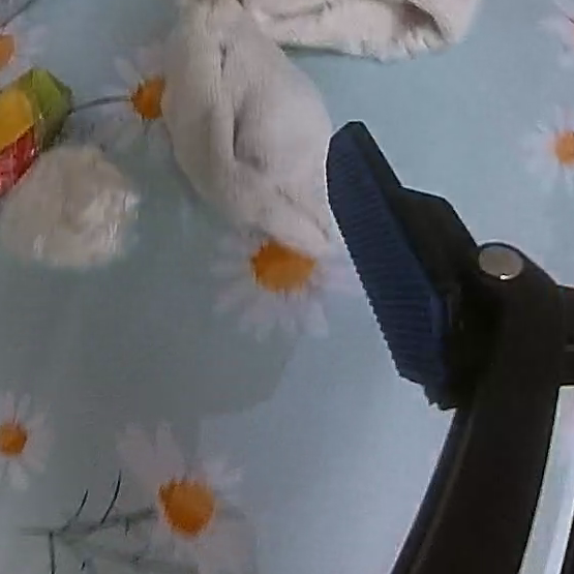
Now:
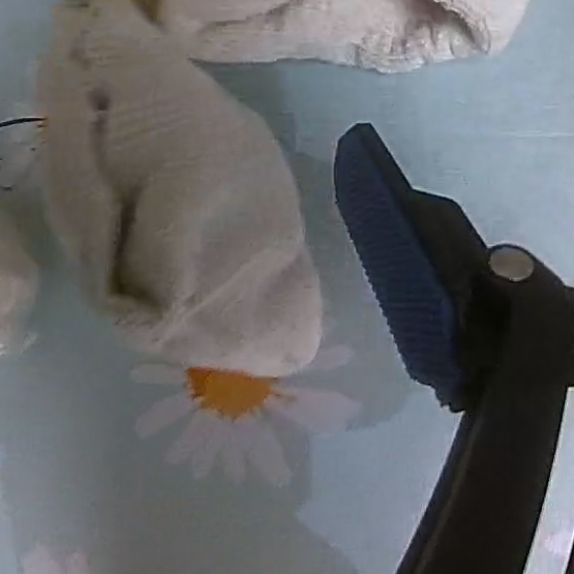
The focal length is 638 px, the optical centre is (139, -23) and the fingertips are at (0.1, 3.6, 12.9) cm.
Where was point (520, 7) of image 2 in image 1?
[471, 18]
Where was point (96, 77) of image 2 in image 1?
[221, 37]
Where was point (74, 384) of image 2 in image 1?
[163, 281]
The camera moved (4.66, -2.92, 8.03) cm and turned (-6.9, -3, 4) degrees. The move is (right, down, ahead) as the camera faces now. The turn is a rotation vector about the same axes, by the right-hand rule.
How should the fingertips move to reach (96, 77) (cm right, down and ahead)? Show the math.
In image 1: (221, 37)
Lens distortion: small
Without the rotation = (221, 37) rotated by (6.9, 3, -4) degrees = (256, -47)
Shift in x = 256 - 96 = 160 px
Pixels from centre = 256 - 139 = 117 px
Depth = (focal length * move right - pixels from centre * move ahead) / shift = (638 * 4.66 - 117 * 8.03) / 160 = (2973.08 - 939.51) / 160 = 2033.57 / 160 = 12.7 cm
Right of the camera = (x - centre x) * depth / focal length = (96 - 139) * 12.7 / 638 = -0.9 cm
Down from the camera = (y - centre y) * depth / focal length = (77 - (-23)) * 12.7 / 638 = 2.0 cm
Offset = (right, down, depth) - fingertips = (-0.9, 2.0, 12.7) - (0.1, 3.6, 12.9) = (-1.0, -1.6, -0.2) cm
Between the fingers? maybe
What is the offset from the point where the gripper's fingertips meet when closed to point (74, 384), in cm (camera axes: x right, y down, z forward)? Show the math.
In image 1: (163, 281)
Lens distortion: too large to triangulate
Depth ~ 15.6 cm
Right of the camera ~ -1.9 cm
Down from the camera ~ 11.7 cm
Offset = (right, down, depth) - fingertips = (-1.9, 11.7, 15.6) - (0.1, 3.6, 12.9) = (-2.0, 8.1, 2.7) cm
Between the fingers? no
